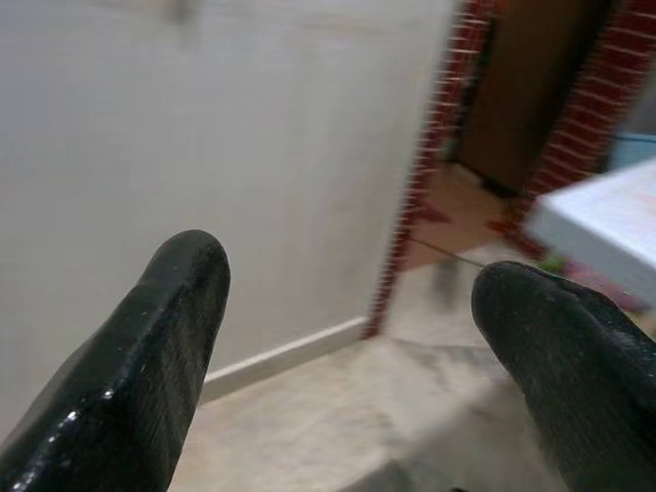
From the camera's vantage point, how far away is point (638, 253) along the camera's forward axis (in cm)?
39.6

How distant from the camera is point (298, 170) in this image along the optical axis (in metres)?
0.811

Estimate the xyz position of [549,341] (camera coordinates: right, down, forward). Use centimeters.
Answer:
(4.1, 1.9, 7.7)

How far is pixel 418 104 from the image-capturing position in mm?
899

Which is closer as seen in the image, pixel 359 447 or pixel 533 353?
pixel 533 353

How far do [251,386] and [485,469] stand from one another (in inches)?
22.49

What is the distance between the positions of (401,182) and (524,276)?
0.909 m

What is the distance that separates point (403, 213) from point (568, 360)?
92.6cm

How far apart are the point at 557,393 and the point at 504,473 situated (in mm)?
1035

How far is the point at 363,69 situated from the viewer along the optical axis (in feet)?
2.617

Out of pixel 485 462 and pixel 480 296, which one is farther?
pixel 485 462

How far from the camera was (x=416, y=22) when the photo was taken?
822 millimetres

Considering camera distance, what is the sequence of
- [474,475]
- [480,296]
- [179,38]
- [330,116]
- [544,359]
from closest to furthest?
[544,359], [480,296], [179,38], [330,116], [474,475]

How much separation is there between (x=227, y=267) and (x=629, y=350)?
0.265ft

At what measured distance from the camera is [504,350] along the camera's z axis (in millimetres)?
92

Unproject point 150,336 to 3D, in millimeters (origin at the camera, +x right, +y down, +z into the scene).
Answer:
(-27, 14, 62)

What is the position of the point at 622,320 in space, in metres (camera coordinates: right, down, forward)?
(0.049, 0.013, 0.069)

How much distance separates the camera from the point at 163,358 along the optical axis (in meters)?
0.064

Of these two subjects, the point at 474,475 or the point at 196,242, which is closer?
the point at 196,242

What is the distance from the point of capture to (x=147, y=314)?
6.6 cm

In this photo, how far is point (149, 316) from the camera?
0.214 feet

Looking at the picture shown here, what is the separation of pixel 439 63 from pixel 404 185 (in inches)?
10.61

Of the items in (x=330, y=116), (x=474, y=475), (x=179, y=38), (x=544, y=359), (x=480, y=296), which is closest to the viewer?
(x=544, y=359)
